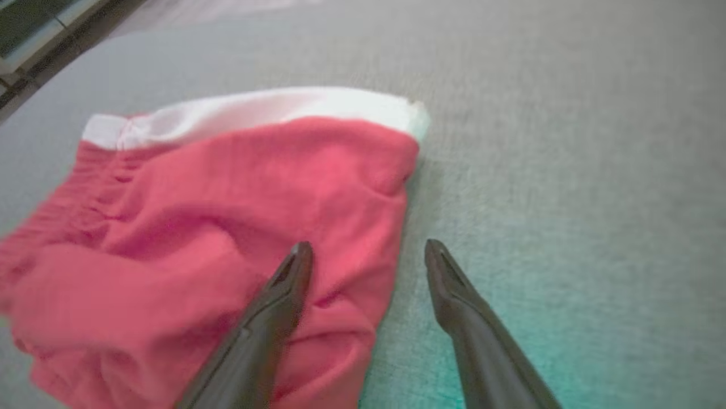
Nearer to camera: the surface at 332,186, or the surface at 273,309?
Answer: surface at 273,309
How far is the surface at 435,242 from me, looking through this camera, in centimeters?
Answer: 10.2
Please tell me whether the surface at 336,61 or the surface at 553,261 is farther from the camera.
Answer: surface at 336,61
